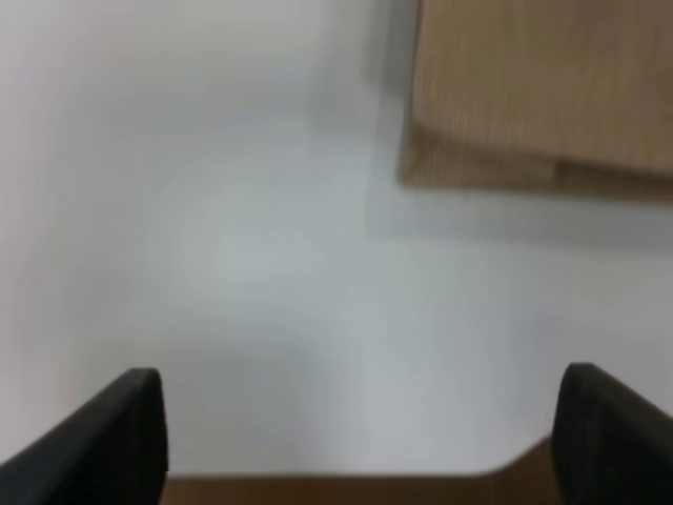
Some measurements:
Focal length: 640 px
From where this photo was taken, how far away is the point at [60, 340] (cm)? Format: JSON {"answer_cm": 35.2}
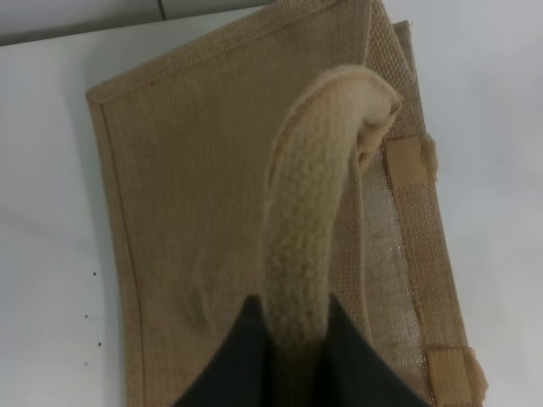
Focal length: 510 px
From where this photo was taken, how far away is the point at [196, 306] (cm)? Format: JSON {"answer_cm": 43.2}
